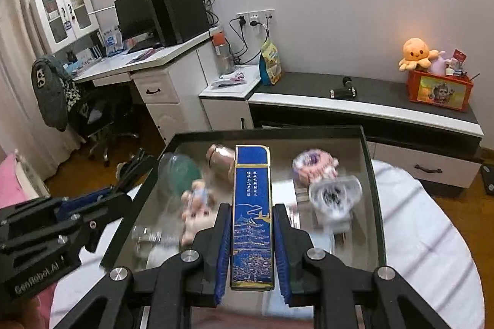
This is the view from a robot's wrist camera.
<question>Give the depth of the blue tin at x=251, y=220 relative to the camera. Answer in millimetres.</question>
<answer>107</answer>
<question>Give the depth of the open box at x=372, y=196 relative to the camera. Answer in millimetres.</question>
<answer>215</answer>
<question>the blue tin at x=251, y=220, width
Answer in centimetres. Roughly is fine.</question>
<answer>2</answer>
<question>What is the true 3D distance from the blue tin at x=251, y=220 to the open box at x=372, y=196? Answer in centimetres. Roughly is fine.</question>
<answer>17</answer>
